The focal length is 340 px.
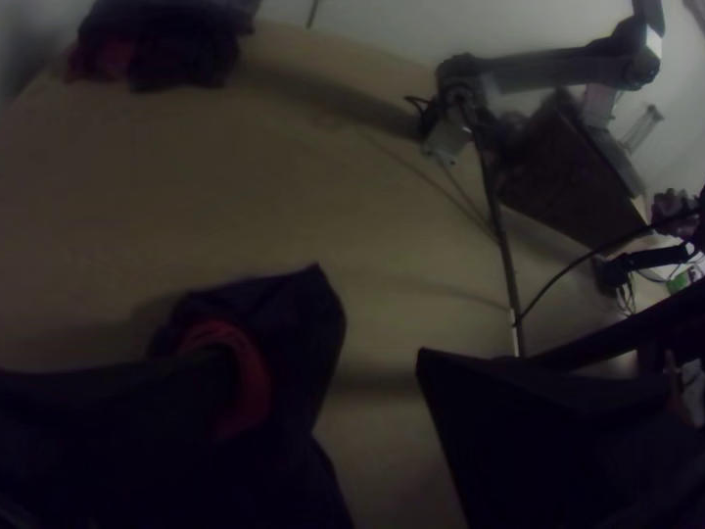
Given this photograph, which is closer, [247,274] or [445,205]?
[247,274]

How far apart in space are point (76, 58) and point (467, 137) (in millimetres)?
609

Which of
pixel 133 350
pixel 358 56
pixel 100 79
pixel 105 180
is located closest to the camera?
pixel 133 350

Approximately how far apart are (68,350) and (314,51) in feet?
1.874

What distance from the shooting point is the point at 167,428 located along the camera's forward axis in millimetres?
66

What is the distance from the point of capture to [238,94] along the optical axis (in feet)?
1.302

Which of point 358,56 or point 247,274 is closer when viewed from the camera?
point 247,274

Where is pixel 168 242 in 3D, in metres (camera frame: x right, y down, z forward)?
(-0.169, -0.021, 0.279)

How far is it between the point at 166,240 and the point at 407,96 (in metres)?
0.452

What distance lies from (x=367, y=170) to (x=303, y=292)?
187mm

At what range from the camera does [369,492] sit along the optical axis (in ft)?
0.791

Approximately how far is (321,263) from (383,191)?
0.425 feet

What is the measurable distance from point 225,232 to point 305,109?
0.224 meters

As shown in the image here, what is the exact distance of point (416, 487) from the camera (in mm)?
255

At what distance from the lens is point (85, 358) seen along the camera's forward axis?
20.7 cm

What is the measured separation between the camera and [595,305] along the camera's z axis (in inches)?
18.57

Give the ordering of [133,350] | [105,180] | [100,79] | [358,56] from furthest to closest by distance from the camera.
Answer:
1. [358,56]
2. [100,79]
3. [105,180]
4. [133,350]

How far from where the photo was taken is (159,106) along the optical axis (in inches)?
13.62

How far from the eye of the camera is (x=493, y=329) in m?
0.361

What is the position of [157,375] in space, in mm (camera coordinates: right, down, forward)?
(-42, 24, 62)

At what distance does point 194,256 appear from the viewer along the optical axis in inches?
11.11

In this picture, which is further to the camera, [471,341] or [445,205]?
[445,205]

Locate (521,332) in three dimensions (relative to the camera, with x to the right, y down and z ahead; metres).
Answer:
(0.210, 0.082, 0.375)
